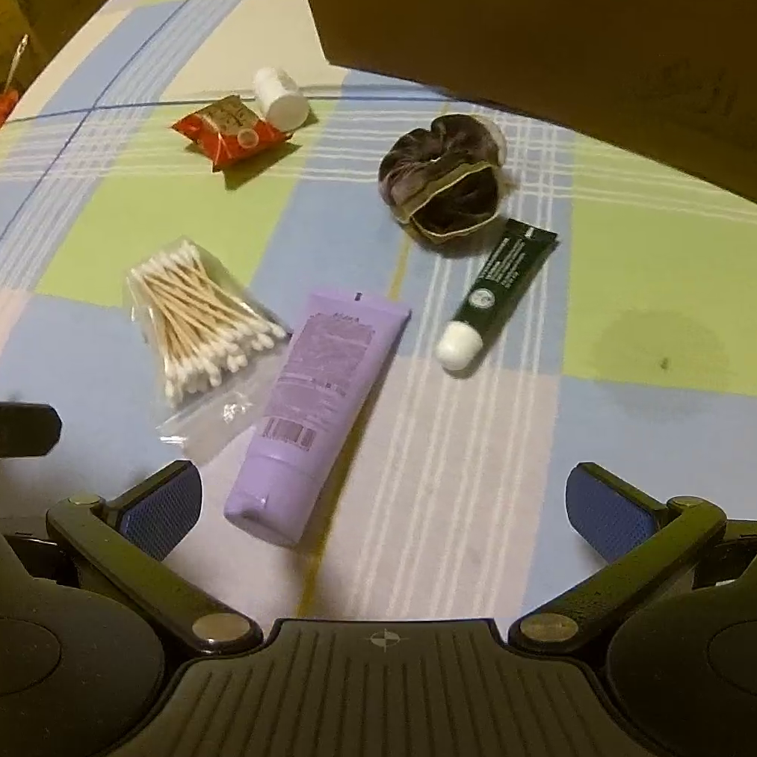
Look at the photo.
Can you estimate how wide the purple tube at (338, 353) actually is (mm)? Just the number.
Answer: 32
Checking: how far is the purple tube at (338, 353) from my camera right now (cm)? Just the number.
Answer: 21.6
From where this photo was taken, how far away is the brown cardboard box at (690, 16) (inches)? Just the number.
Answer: 7.2
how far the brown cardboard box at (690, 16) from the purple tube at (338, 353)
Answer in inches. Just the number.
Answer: 8.2
